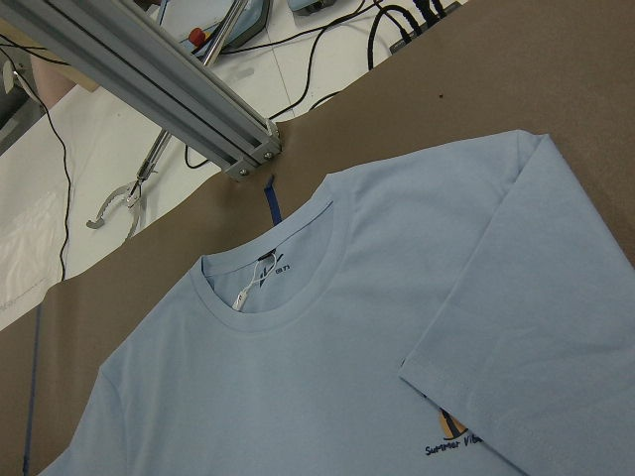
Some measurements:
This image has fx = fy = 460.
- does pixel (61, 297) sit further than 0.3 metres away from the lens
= Yes.
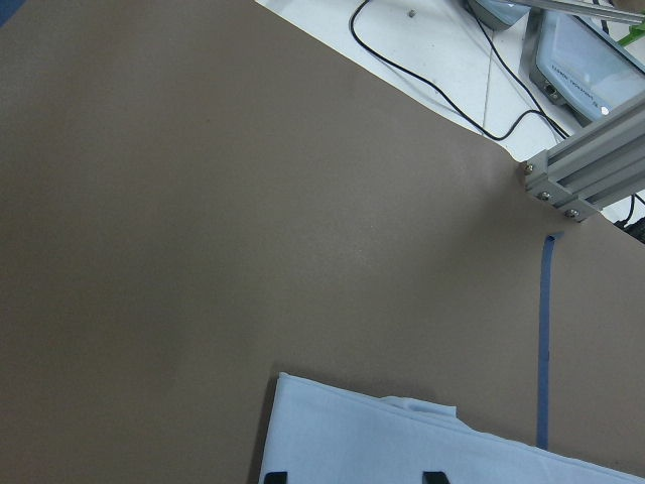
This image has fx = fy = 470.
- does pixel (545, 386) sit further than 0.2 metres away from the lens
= Yes.
